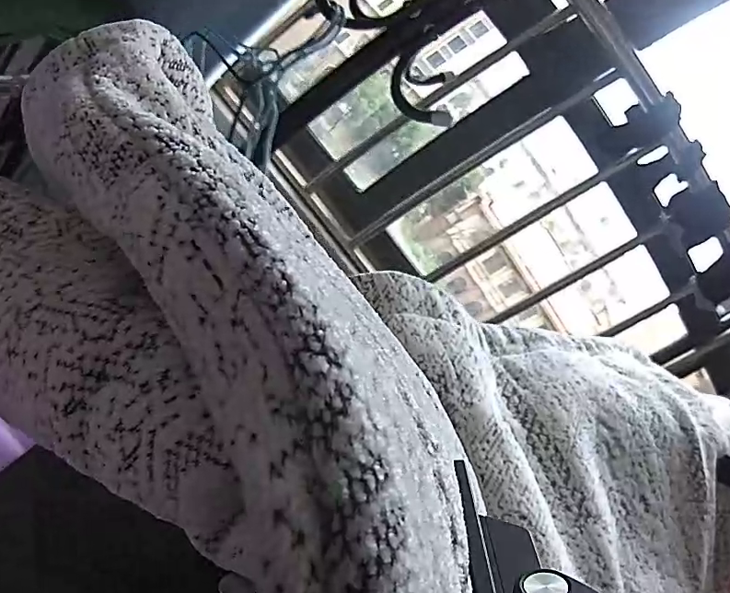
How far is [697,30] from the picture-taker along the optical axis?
2.557 ft

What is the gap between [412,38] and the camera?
521 mm

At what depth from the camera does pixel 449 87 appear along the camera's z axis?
0.895 meters

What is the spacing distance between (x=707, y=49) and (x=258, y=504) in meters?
1.041

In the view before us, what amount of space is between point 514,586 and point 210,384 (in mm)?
57

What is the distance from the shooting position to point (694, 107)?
0.835m

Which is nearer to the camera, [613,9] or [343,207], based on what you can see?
[613,9]

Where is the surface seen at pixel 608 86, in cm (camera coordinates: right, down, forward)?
(38.4, -34.7, 81.9)

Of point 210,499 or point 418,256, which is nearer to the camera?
point 210,499

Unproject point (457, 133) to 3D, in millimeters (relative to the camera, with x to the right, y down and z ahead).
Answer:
(154, -277, 930)

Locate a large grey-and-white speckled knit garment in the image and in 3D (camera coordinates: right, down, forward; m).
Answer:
(237, 335), at (-0.018, 0.005, 0.078)

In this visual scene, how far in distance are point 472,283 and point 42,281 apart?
3.198ft

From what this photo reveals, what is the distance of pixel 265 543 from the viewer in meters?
0.066

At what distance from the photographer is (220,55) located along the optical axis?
731 mm

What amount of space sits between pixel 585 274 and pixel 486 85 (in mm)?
373

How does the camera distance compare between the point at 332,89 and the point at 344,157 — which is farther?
the point at 344,157

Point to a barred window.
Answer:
(585, 161)

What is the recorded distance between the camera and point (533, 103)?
869mm

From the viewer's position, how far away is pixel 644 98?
2.588 ft

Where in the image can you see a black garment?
(34, 555)
